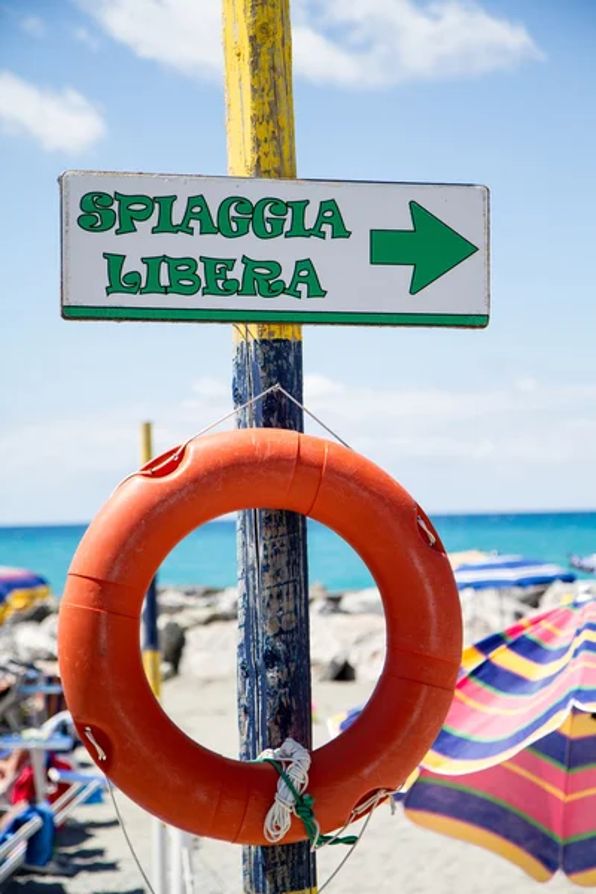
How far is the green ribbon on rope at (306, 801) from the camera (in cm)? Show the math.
Edge pixels: (261, 756), (349, 845)
Actual size ≈ 26.9 cm
Apparent size = sqrt((349 - 261)^2 + (845 - 756)^2) = 125 px
Focal length ≈ 1010 px
Depth = focal length * actual size / apparent size = 1010 * 26.9 / 125 = 217.4 cm
